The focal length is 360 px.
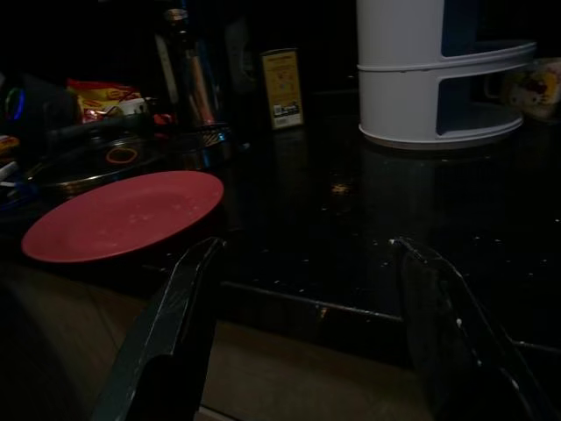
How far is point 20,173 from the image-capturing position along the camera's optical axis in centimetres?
62.3

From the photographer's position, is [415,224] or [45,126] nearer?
[415,224]

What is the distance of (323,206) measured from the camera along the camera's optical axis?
1.237 ft

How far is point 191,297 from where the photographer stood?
77 millimetres

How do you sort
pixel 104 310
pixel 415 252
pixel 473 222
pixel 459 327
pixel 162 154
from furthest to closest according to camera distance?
pixel 162 154 → pixel 104 310 → pixel 473 222 → pixel 415 252 → pixel 459 327

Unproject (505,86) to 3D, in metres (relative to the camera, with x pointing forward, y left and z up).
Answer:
(0.555, -0.349, 0.191)

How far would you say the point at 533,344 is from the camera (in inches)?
7.48

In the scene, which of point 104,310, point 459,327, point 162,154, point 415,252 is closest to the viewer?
point 459,327

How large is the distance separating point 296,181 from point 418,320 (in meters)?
0.370

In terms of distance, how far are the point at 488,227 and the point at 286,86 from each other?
48.2cm

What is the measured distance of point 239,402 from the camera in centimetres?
40.2

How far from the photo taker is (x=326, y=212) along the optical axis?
36.3 cm

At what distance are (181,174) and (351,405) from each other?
345 mm

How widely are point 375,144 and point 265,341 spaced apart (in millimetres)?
348

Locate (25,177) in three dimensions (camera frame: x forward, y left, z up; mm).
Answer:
(602, 437, 52)

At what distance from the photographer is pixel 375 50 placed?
485 mm

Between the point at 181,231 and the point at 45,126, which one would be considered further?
the point at 45,126

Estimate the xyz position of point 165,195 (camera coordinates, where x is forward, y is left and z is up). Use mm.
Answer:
(458, 151, 17)

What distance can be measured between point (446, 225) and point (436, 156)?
18.6 cm

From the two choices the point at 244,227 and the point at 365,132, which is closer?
the point at 244,227

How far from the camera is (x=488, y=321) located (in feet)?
0.238

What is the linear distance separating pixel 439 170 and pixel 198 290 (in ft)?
1.327

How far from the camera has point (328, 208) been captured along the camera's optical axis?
0.373 metres
